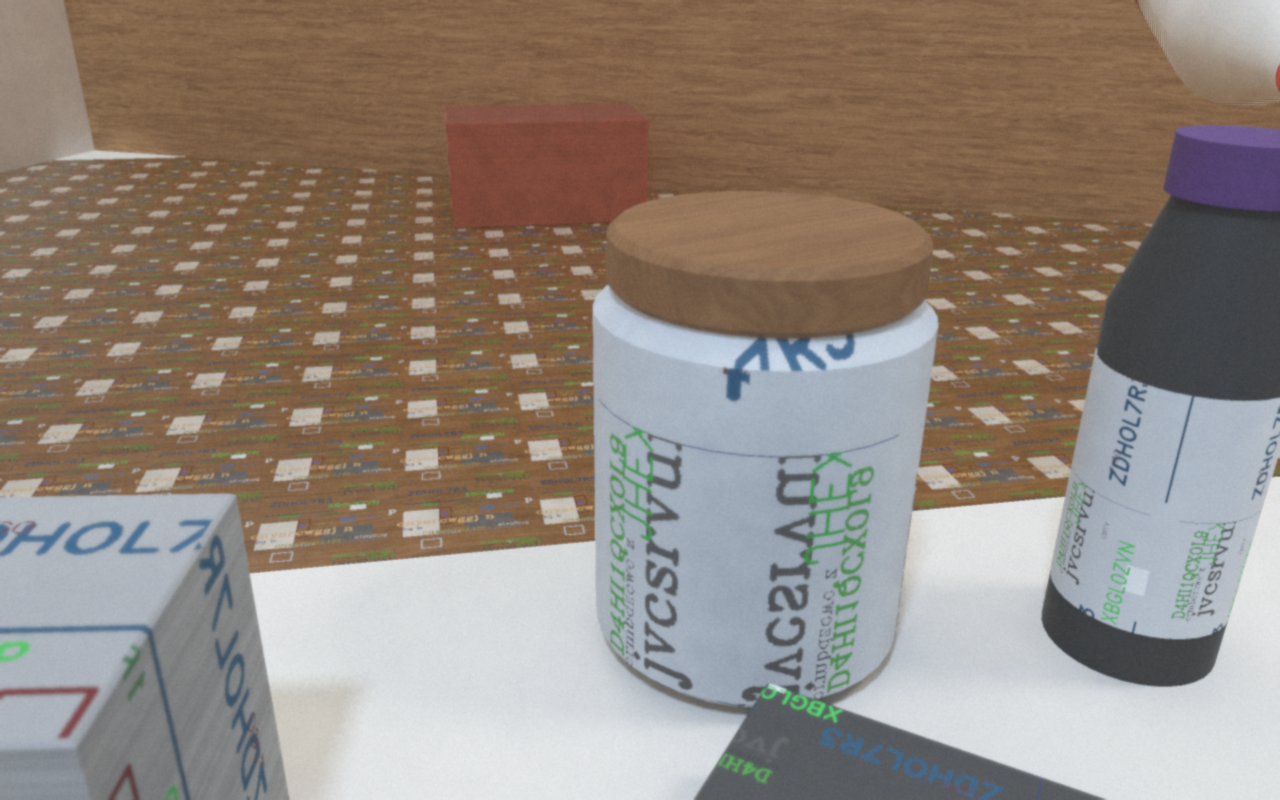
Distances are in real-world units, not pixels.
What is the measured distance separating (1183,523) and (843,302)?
10.5 centimetres

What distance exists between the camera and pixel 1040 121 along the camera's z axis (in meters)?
3.299

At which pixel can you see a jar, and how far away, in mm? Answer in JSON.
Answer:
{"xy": [758, 437], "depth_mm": 211}

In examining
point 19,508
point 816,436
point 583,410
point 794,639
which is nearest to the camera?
point 19,508

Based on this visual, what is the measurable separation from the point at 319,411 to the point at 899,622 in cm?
178.4

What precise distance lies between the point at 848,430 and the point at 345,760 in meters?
0.136

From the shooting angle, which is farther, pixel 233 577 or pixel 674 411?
pixel 674 411

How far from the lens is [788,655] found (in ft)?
0.769

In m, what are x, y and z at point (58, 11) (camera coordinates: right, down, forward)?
(-2.344, -1.566, 4.068)

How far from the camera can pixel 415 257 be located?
9.474ft

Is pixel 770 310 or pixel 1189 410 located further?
pixel 1189 410

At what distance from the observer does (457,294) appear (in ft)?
8.478

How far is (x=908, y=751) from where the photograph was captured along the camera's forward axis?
0.197m

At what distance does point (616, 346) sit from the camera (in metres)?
0.223

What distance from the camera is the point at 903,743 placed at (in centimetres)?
19.9

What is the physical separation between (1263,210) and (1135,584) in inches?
3.64

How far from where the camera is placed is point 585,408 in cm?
195.2

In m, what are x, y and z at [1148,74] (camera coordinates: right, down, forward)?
(1.594, -1.020, 3.164)
